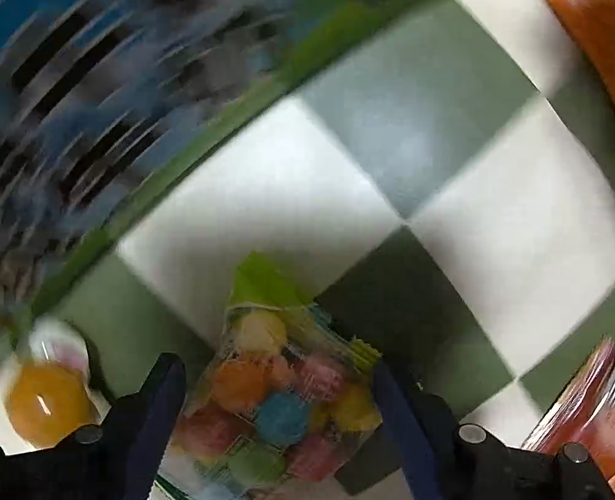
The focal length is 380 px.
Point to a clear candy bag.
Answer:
(275, 396)

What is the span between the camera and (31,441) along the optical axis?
0.319 feet

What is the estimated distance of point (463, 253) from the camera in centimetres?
11.2

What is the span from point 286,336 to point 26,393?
0.094 m

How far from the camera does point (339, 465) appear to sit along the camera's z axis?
11.0 centimetres

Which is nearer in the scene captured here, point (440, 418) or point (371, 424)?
point (440, 418)

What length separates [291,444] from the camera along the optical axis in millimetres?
107

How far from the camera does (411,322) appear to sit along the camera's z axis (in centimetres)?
11.3

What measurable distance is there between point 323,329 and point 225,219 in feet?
0.148

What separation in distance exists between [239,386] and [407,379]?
0.049 m

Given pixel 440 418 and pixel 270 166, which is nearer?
pixel 440 418

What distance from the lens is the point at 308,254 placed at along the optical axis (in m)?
0.115

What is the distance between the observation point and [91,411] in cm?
10.9

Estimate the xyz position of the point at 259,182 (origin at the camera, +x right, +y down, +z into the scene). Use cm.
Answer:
(-1.5, -2.1, 11.5)

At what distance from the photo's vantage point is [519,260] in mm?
111

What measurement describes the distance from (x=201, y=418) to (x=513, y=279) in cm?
10.9

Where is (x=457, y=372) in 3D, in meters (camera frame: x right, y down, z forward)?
(0.049, 0.039, 0.112)
